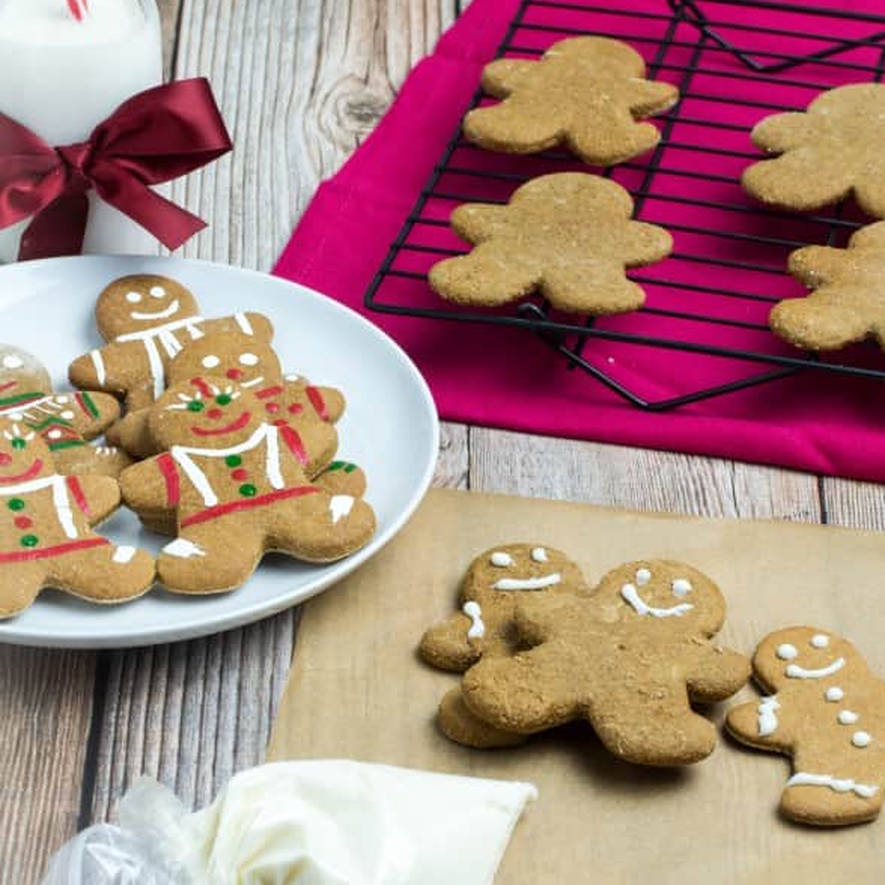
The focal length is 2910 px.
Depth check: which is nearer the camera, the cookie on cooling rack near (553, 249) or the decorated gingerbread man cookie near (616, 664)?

The decorated gingerbread man cookie.

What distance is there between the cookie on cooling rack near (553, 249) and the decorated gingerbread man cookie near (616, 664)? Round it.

Approx. 0.20 m.

